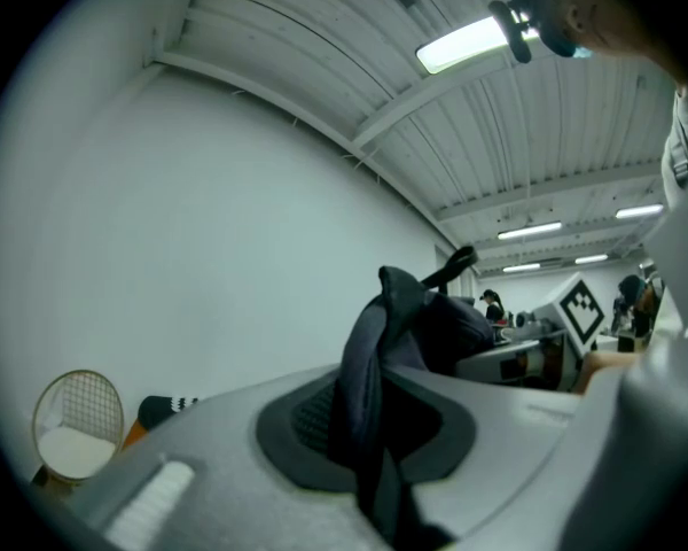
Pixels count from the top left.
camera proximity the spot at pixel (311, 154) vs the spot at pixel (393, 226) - the spot at pixel (311, 154)
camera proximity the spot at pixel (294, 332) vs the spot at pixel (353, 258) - the spot at pixel (294, 332)
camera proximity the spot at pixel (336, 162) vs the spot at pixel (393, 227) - the spot at pixel (336, 162)
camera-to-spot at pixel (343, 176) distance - 1.69 m
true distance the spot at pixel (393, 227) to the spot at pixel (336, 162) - 1.08 m
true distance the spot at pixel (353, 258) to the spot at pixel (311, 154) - 1.09 m
